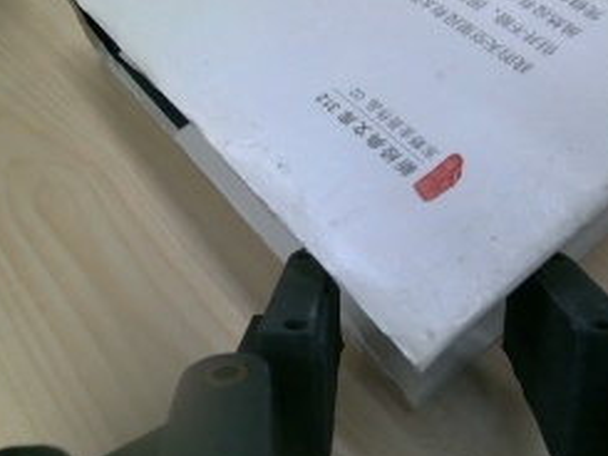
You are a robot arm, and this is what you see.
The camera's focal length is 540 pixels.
- Give the depth of the spot at pixel (393, 261) relative to the camera.
[A] 15.0 cm [B] 21.6 cm [C] 10.4 cm [D] 7.3 cm
- D
- Give the depth of the spot at pixel (23, 68) relative to the camera.
[A] 9.3 cm [B] 37.0 cm [C] 18.5 cm [D] 4.7 cm
- C
- Give the depth of the spot at pixel (165, 214) relative to the camera.
[A] 10.1 cm [B] 14.6 cm
- B
- Give the depth of the spot at pixel (589, 164) relative to the camera.
[A] 11.9 cm [B] 7.2 cm
- B
- Give the depth of the spot at pixel (385, 283) relative to the camera.
[A] 3.9 cm [B] 7.1 cm
- B
